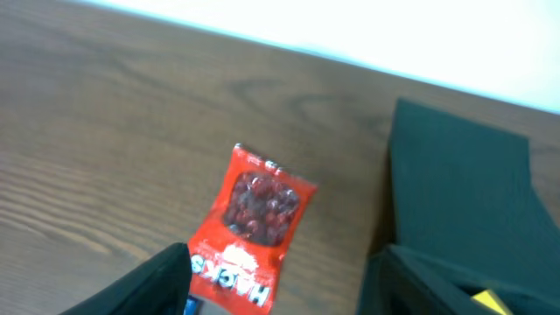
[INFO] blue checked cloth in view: 0
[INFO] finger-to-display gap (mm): No display visible
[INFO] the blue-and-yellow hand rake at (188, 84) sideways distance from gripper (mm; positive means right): Blue-and-yellow hand rake not found
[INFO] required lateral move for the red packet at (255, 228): left
